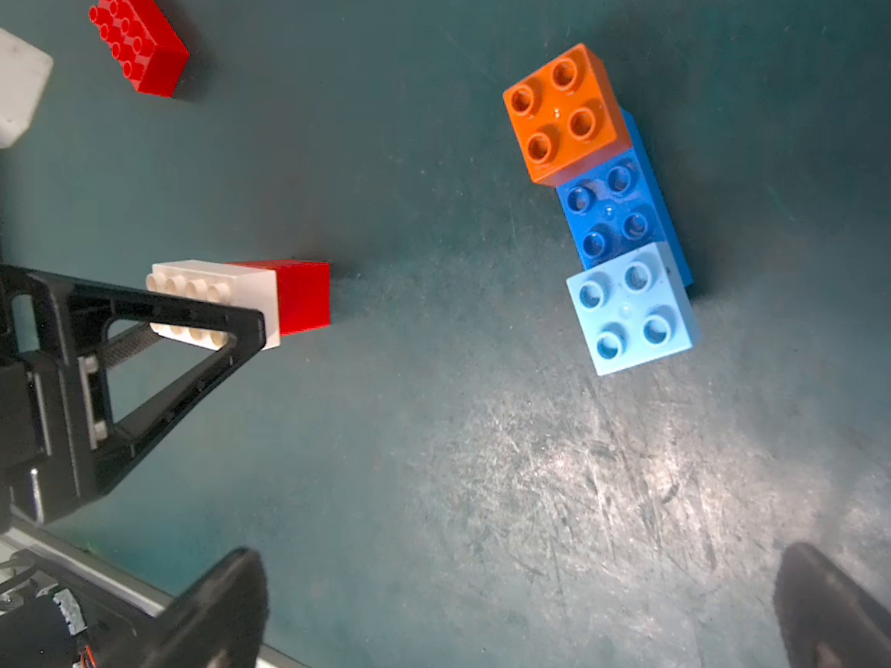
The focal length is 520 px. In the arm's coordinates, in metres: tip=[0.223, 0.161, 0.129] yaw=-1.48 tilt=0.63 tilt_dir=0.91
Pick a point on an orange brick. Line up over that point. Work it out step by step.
Orange brick: pixel (561, 103)
Going straight down, the gripper lands at: (653, 415)
Error right in the picture ≈ -0.023 m
Error up in the picture ≈ 0.103 m
Picture right, in the arm's axes = (cos(yaw), sin(yaw)) = (cos(-1.48), sin(-1.48)) = (0.091, -0.996)
Picture up, in the arm's axes = (-sin(yaw), cos(yaw)) = (0.996, 0.091)
Move = error right × picture right + error up × picture up = -0.023 × (0.091, -0.996) + 0.103 × (0.996, 0.091) = (0.100, 0.032) m
Goal = tip + move = (0.223, 0.161) + (0.100, 0.032) = (0.323, 0.193) m
Length of the move = √(0.100² + 0.032²) = 0.105 m
Lined up already (within 0.02 m)? 0.105 ≥ 0.02, so no
